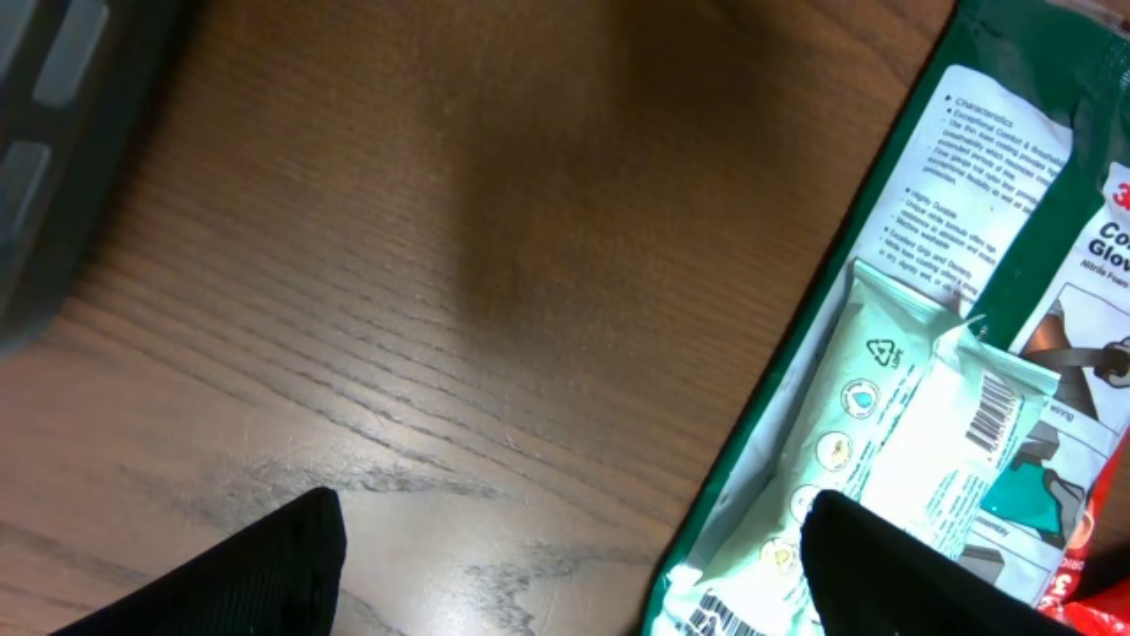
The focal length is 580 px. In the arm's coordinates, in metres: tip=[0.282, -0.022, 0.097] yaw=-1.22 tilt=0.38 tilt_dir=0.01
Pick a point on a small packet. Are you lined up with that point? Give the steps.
Small packet: at (924, 400)
Going straight down, the gripper lands at: (525, 384)
Offset right in the image ≈ 0.128 m
Offset up in the image ≈ -0.001 m
Image right, in the arm's axes = (cos(yaw), sin(yaw)) = (cos(-1.22), sin(-1.22)) = (0.344, -0.939)
Image up, in the arm's axes = (-sin(yaw), cos(yaw)) = (0.939, 0.344)
Move = offset right × image right + offset up × image up = 0.128 × (0.344, -0.939) + (-0.001) × (0.939, 0.344) = (0.043, -0.121) m
Goal = tip + move = (0.282, -0.022) + (0.043, -0.121) = (0.325, -0.143) m
Distance to move = √(0.043² + (-0.121)²) = 0.128 m
Lined up (within 0.02 m)? 0.128 ≥ 0.02, so no
